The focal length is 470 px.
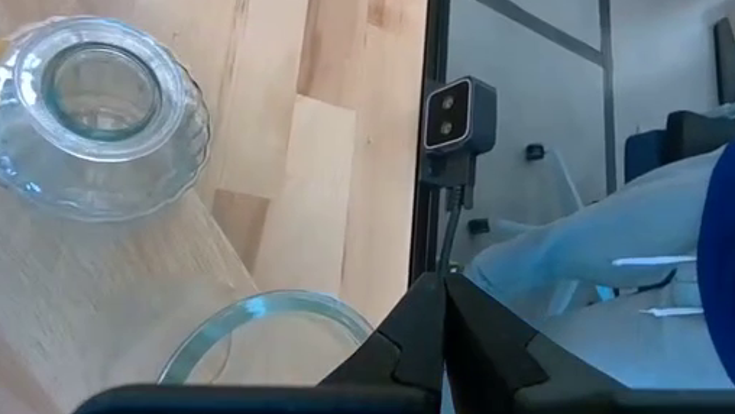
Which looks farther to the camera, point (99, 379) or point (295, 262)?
point (295, 262)

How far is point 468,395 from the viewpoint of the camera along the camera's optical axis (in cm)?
7.7

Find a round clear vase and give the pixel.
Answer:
(87,119)

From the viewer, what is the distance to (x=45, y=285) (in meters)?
0.191

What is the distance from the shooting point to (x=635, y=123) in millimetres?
2059

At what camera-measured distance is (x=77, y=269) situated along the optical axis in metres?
0.197

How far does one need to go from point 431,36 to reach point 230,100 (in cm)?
17.1

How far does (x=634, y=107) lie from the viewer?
207.6 centimetres

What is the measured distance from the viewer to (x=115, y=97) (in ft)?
0.406

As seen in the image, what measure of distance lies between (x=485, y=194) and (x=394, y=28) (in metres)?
1.187

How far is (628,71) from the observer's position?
83.12 inches

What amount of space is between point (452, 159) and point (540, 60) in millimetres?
1646

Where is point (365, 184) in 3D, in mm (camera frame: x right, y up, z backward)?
(-1, 15, -319)

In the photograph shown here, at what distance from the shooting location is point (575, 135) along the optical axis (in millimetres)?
1793

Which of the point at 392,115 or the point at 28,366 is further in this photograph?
the point at 392,115

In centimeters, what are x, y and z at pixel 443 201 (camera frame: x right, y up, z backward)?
(5.6, 0.4, -34.2)

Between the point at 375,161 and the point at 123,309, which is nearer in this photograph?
the point at 123,309

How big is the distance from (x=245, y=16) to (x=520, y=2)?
1.736 metres
